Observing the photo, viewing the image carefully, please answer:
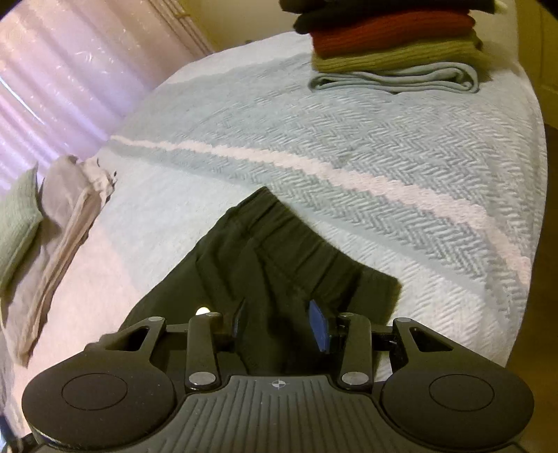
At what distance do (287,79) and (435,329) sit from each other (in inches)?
19.64

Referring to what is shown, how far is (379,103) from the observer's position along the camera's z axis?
0.311 metres

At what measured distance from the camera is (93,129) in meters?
1.110

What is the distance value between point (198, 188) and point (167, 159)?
19.3 cm

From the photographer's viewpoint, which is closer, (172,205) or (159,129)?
(172,205)

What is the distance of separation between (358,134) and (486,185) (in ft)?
0.553

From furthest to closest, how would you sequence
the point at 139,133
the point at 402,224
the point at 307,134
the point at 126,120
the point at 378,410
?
the point at 126,120
the point at 139,133
the point at 307,134
the point at 402,224
the point at 378,410

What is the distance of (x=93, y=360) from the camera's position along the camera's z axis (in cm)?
5.4

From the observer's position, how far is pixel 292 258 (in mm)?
232

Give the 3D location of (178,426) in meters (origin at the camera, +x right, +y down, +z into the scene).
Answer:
(-0.021, 0.038, 0.040)

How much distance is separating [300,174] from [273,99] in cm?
22.7

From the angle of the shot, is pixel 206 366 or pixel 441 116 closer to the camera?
pixel 206 366

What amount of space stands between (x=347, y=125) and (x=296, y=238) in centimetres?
18.2

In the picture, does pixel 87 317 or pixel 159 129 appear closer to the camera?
pixel 87 317

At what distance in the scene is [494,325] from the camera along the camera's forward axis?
0.144 metres

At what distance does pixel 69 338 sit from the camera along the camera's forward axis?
1.226 feet

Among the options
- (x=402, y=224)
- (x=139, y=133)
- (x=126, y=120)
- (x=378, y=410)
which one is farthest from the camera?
(x=126, y=120)

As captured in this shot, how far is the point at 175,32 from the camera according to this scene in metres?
1.113

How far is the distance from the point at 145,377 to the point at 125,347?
0.023 meters

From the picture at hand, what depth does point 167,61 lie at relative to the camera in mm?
1200

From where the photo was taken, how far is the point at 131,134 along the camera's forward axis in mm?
786

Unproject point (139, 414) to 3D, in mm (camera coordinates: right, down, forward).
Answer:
(-31, 37, 40)

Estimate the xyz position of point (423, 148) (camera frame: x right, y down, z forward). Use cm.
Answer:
(15.8, -10.3, 24.5)
